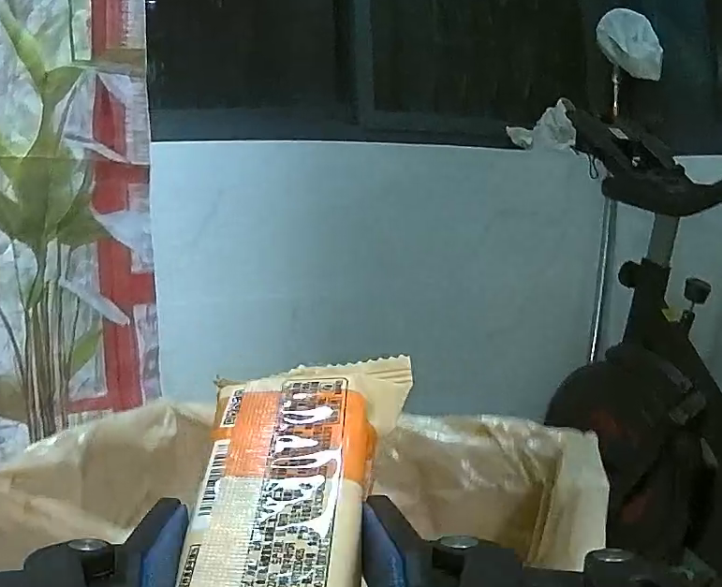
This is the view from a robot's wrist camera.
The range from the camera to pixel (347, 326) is 1.4 m.
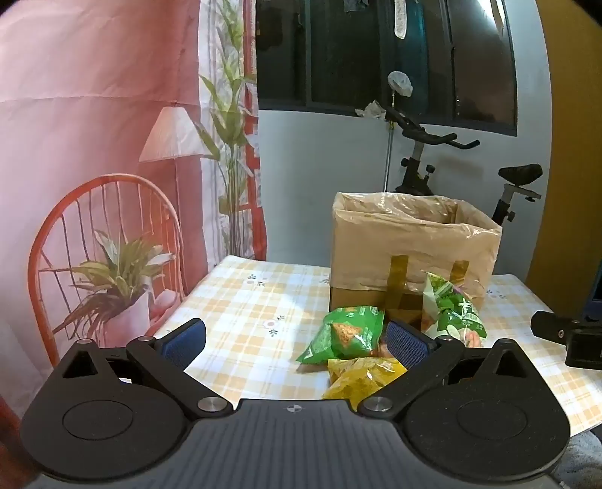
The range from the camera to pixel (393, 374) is 0.3 m.
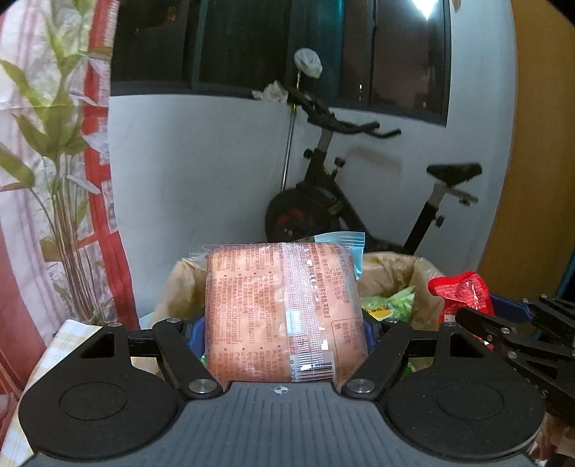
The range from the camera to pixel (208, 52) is 1.1 m.
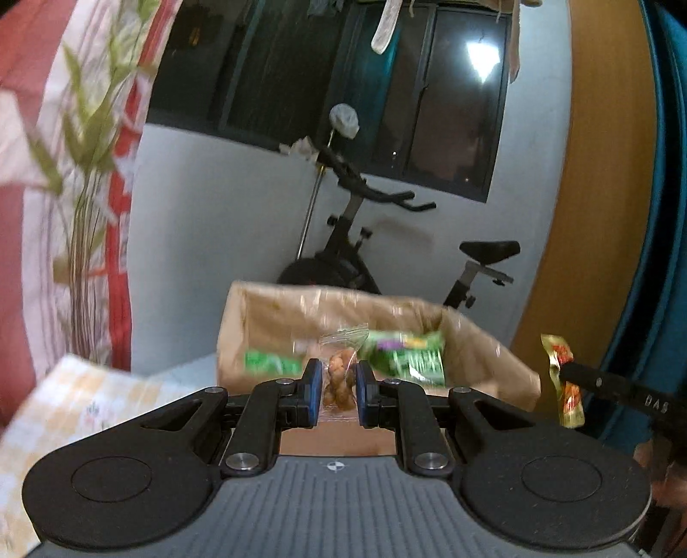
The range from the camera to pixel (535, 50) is 1.0 m.
